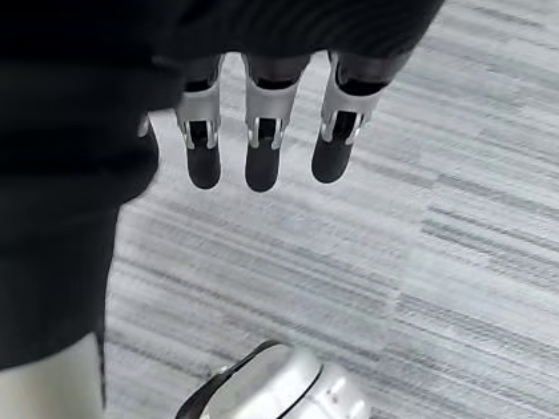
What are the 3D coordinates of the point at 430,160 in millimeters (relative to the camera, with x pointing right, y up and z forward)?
(223, 71, 661)

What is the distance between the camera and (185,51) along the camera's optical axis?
73 millimetres

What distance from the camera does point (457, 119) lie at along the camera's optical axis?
69.7cm

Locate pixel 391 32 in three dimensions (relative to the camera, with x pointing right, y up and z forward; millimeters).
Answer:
(21, 33, 86)

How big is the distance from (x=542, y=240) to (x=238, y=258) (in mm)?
423

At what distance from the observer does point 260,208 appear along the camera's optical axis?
0.612m

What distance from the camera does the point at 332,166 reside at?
190mm

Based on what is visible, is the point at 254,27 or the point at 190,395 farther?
the point at 190,395

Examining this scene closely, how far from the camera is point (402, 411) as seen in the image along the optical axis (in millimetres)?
511

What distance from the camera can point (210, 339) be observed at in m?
0.530

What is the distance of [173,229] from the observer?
1.927 ft

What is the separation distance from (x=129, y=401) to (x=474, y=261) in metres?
0.511

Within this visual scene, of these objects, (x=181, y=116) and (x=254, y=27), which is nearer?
(x=254, y=27)

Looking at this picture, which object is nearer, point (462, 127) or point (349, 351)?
point (349, 351)

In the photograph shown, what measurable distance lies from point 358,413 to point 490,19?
756 millimetres

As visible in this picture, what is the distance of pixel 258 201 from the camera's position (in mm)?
616

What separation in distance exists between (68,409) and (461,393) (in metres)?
0.570

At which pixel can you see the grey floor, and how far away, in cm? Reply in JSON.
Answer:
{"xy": [495, 193], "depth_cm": 64.4}
